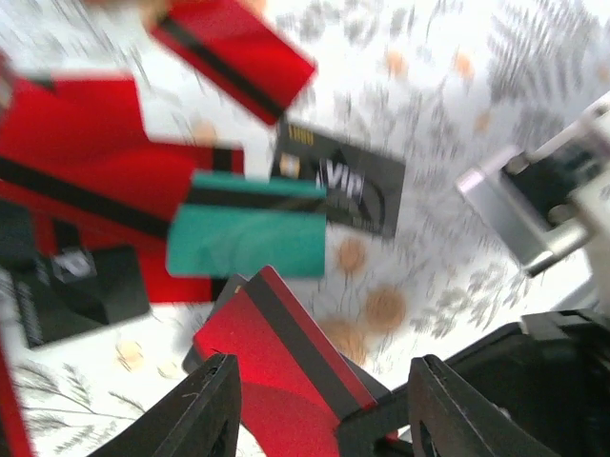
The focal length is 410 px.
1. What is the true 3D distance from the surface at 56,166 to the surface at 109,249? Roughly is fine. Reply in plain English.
Measured in 3D, the distance from the surface at 56,166 to the surface at 109,249 is 5 centimeters.
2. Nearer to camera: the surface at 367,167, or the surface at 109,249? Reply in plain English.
From the camera's viewpoint, the closer of the surface at 367,167 and the surface at 109,249 is the surface at 109,249.
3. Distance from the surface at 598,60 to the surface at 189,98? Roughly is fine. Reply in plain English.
From the surface at 189,98 to the surface at 598,60 it is 35 centimeters.
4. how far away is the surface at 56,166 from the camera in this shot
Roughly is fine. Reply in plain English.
The camera sees the surface at 56,166 at a depth of 20 centimeters.
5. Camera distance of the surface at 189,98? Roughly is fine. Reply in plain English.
The range from the camera to the surface at 189,98 is 22 centimeters.
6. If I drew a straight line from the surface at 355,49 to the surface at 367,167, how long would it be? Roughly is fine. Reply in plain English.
The straight-line distance between the surface at 355,49 and the surface at 367,167 is 8 centimeters.
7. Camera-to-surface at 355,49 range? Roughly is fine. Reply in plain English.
The surface at 355,49 appears at a camera distance of 26 centimeters.
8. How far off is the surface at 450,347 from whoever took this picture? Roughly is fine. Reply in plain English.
The surface at 450,347 has a depth from the camera of 26 centimeters.
